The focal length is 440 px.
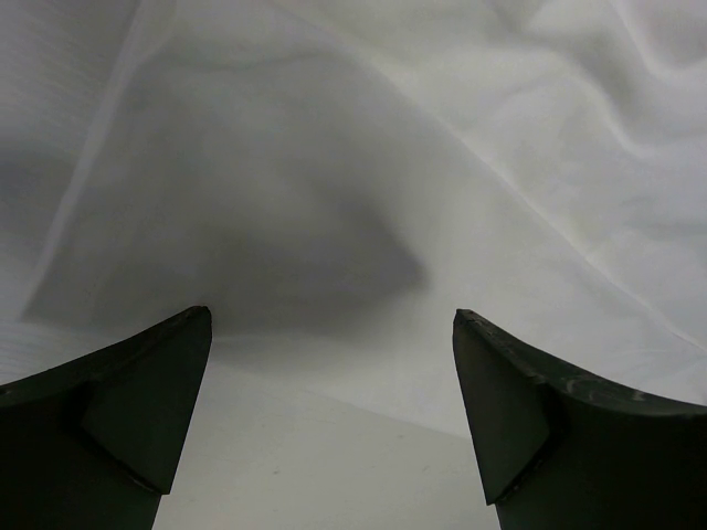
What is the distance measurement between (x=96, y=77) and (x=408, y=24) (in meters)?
0.082

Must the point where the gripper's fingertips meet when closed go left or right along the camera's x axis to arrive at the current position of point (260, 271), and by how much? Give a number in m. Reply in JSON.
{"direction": "left", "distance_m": 0.025}

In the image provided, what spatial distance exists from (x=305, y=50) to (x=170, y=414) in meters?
0.104

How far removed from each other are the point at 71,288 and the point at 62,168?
4.4 centimetres

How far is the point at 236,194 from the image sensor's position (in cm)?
13.6

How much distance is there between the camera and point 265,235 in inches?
5.77

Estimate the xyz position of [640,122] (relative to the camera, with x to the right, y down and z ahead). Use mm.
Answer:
(102, -51, 148)

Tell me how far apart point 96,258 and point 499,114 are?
0.137 m

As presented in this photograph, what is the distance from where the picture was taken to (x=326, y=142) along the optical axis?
13.1 centimetres

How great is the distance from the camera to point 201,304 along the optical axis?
159mm

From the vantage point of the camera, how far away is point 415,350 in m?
0.199

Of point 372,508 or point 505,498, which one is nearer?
point 505,498

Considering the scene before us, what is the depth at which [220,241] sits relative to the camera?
0.144 m

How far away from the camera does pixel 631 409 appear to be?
6.4cm

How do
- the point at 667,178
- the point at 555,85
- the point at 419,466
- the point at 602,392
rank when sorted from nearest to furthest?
the point at 602,392, the point at 555,85, the point at 667,178, the point at 419,466

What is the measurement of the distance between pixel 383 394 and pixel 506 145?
5.15 inches

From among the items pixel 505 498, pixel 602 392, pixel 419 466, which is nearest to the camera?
pixel 602 392

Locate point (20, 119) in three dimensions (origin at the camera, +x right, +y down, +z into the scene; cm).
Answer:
(-8.4, -3.9, 11.1)

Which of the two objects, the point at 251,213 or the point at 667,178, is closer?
the point at 251,213

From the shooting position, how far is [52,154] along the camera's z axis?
11.7 centimetres

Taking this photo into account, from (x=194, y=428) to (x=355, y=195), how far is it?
137 mm

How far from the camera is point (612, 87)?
0.455 ft

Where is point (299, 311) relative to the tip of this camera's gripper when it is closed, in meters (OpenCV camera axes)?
(-0.012, 0.000, 0.021)

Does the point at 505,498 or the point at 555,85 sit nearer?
the point at 505,498

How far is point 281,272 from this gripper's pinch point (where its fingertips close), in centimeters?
2.5

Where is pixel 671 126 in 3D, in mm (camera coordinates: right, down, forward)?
(116, -51, 152)

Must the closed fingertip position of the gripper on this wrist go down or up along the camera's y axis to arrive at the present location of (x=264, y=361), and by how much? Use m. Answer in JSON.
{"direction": "down", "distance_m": 0.022}
